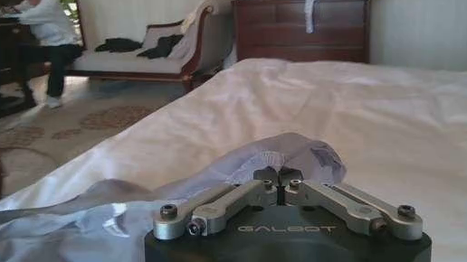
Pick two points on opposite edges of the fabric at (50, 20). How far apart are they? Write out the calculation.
Real span: about 35.4 cm
Edges: (31, 31), (64, 14)
Apparent span = sqrt((64 - 31)^2 + (31 - 14)^2) = 37 px
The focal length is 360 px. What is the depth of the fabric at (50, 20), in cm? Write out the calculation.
Depth = focal length * real span / apparent span = 360 * 35.4 / 37 = 344.4 cm
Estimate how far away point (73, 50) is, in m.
3.465
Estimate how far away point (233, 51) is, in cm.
371.9
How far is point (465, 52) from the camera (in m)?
3.105
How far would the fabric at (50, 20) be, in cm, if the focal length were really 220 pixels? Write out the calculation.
Depth = focal length * real span / apparent span = 220 * 35.4 / 37 = 210.5 cm
